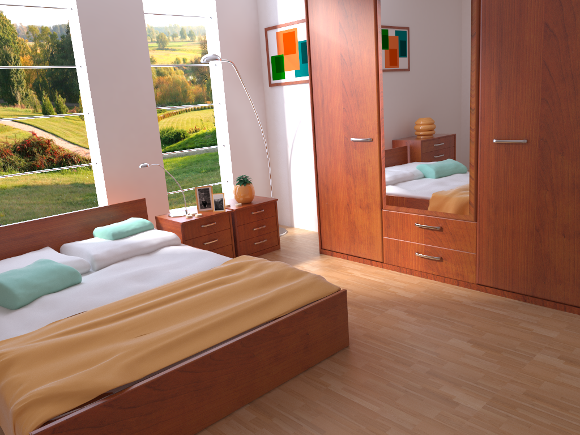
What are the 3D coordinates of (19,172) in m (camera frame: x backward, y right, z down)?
(-5.30, -2.85, -0.48)

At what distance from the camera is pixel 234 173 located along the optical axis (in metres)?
4.64

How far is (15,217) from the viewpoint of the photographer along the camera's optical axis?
5328 mm

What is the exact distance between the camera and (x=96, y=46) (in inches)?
144

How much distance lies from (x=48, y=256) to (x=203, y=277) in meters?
1.12

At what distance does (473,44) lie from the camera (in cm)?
275

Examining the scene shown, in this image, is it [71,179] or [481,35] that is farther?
[71,179]

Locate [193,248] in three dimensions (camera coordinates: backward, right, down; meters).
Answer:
(-3.22, -0.62, 0.20)

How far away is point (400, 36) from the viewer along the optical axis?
120 inches

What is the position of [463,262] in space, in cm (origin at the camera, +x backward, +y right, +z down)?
(-308, 106, 28)

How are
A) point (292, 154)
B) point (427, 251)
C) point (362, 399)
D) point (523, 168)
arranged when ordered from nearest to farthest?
point (362, 399)
point (523, 168)
point (427, 251)
point (292, 154)

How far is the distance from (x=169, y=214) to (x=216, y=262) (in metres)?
0.99

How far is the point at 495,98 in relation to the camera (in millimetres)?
2717

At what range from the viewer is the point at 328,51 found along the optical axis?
3498mm

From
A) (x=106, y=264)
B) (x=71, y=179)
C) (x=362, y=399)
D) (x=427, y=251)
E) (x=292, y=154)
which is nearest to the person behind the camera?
(x=362, y=399)

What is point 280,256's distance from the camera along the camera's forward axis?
3987 mm

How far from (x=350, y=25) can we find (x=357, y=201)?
1.19m

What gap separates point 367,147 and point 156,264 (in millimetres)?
1583

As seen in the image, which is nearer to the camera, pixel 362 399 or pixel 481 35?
pixel 362 399

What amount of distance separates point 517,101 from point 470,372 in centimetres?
142

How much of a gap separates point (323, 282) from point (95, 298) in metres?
1.14

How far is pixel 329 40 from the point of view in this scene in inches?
137
